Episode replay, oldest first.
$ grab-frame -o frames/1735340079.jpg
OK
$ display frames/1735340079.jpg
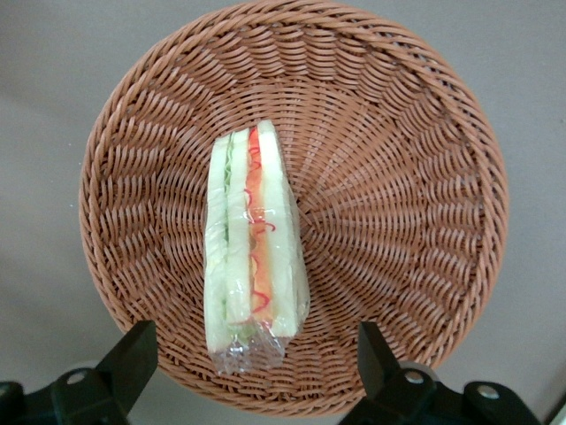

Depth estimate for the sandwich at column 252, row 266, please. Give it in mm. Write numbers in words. One hundred eighty-four millimetres.
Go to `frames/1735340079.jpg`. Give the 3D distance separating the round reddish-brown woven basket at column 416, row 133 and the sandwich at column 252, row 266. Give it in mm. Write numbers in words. One hundred fifty-five millimetres.
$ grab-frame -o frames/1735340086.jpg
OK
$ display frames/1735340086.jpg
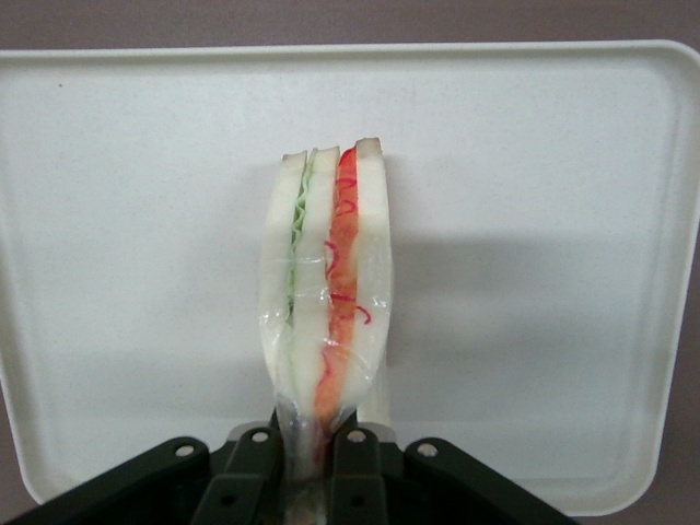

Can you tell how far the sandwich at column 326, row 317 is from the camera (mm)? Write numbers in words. One hundred forty-one millimetres.
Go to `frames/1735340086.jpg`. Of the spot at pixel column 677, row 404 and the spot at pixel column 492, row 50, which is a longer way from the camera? The spot at pixel column 677, row 404.
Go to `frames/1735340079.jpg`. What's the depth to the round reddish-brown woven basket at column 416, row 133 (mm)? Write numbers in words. Two hundred forty-seven millimetres.
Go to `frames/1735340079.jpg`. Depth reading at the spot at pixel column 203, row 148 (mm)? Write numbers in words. Two hundred seventy millimetres.
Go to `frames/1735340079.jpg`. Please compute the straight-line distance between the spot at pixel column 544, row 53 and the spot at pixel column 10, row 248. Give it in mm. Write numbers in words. Four hundred seventy millimetres.
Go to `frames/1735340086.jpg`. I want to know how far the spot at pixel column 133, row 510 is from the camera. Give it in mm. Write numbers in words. Ninety-two millimetres.
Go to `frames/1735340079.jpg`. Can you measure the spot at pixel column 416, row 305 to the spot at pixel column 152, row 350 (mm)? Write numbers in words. One hundred ninety-eight millimetres.
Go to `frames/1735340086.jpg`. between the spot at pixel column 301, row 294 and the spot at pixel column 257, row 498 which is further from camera The spot at pixel column 301, row 294.
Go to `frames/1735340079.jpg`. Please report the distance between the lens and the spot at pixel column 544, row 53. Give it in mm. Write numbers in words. Two hundred fifty millimetres.
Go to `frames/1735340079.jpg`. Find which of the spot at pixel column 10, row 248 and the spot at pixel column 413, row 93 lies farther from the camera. The spot at pixel column 10, row 248.
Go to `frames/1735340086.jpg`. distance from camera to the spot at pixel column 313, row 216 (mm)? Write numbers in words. One hundred sixty-seven millimetres.
